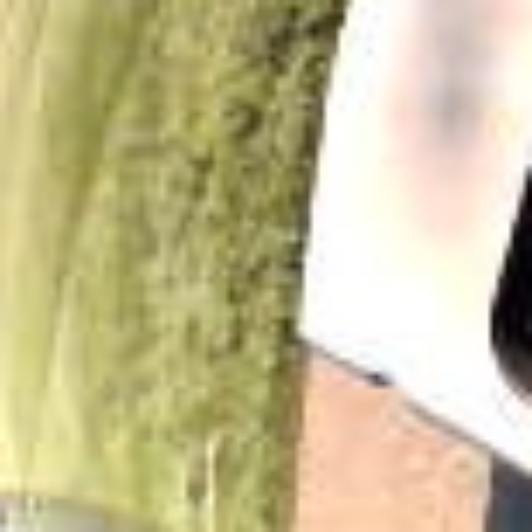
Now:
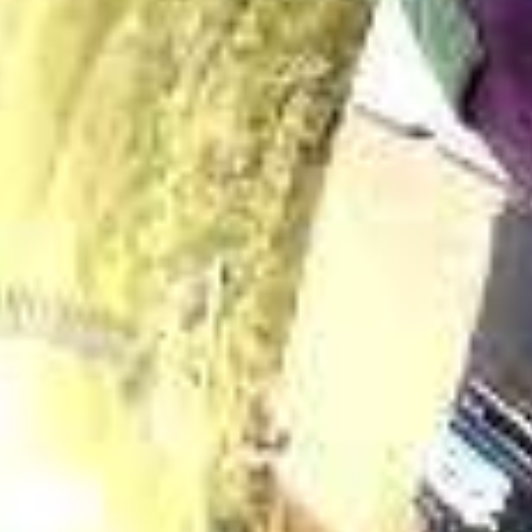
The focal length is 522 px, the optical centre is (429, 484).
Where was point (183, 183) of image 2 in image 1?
[172, 355]
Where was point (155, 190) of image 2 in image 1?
[148, 359]
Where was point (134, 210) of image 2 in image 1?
[131, 379]
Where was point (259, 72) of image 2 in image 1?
[230, 243]
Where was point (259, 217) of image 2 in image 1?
[248, 397]
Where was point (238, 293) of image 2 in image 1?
[237, 472]
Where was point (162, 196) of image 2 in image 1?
[155, 367]
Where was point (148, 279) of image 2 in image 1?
[151, 450]
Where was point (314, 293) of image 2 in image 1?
[311, 477]
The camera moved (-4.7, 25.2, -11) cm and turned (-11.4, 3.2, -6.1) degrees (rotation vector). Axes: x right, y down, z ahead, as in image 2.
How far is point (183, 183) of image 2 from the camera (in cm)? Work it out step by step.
In image 1: (172, 355)
Lens distortion: too large to triangulate
Depth ≈ 188.7 cm
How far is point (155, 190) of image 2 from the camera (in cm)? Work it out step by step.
In image 1: (148, 359)
Lens distortion: too large to triangulate
Depth ≈ 205.3 cm
